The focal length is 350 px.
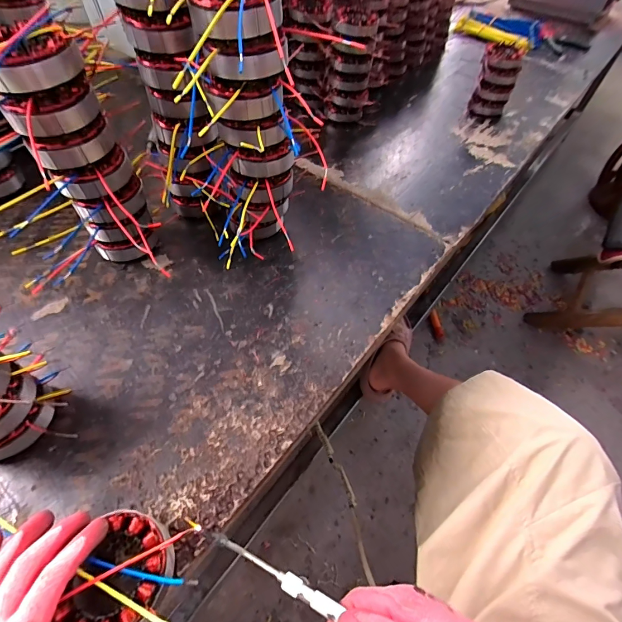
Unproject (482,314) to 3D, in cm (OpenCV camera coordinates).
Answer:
(56.2, 1.0, 116.1)

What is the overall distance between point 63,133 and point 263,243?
0.276m

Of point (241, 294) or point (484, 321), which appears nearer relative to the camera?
point (241, 294)

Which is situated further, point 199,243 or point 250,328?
point 199,243

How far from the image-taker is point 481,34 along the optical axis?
43.47 inches

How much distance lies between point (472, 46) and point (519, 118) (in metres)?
0.459

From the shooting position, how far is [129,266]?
52.3 centimetres

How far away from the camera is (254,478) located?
1.176 feet

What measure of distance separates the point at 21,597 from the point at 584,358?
4.338ft

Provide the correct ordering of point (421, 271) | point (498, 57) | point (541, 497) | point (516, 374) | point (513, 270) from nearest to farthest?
1. point (541, 497)
2. point (421, 271)
3. point (498, 57)
4. point (516, 374)
5. point (513, 270)

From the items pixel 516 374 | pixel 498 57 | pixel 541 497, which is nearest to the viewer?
pixel 541 497

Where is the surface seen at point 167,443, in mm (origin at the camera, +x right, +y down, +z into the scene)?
(-152, 140, 375)

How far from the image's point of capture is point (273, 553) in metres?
0.782

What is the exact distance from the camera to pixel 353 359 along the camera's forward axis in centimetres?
44.3

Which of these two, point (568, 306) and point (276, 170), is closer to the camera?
point (276, 170)

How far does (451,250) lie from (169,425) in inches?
19.02

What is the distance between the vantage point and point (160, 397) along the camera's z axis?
403 mm

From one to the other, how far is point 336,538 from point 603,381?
2.893 feet

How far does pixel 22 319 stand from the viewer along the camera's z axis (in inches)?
18.01

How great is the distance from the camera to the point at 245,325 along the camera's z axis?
0.467 metres

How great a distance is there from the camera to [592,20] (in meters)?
1.227

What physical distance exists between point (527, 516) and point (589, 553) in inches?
2.34

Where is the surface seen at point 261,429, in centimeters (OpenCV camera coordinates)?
(-5.4, 13.0, 38.7)
